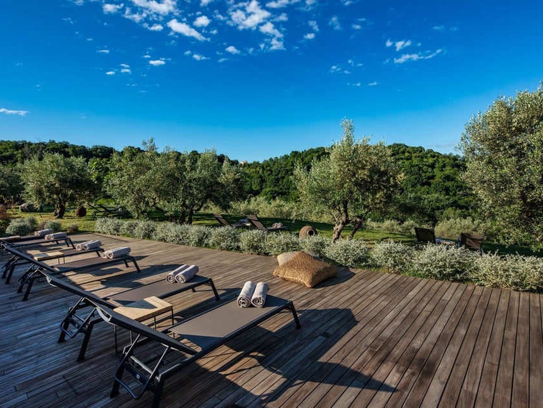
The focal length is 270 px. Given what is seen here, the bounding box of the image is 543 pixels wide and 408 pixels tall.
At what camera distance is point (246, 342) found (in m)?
4.22

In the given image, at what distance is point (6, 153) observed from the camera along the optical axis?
46395 millimetres

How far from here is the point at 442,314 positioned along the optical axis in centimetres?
502

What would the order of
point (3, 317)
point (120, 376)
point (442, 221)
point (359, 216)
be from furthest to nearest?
point (442, 221)
point (359, 216)
point (3, 317)
point (120, 376)

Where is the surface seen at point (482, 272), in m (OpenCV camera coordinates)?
(5.00, 1.62, 6.27)

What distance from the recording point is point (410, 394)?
10.1ft

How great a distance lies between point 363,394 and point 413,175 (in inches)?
1467

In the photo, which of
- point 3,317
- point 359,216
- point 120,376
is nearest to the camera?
point 120,376

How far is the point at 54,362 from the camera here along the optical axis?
12.4 feet

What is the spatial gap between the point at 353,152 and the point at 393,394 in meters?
10.4

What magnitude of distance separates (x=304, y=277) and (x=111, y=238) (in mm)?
11048

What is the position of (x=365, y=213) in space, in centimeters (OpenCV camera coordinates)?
(478, 51, 1343)

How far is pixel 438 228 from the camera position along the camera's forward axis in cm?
2468

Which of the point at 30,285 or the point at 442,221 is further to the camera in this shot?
the point at 442,221

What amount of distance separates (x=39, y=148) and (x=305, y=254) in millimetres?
70362

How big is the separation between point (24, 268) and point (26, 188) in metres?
16.2

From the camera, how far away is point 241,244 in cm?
1013

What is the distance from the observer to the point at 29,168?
2070 cm

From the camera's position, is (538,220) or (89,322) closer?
(89,322)

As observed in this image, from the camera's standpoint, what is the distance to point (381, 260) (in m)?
7.72

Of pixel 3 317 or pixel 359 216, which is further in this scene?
pixel 359 216

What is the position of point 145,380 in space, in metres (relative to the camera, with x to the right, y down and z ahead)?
(-1.33, 1.87, 2.84)

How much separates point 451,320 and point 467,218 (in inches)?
1045
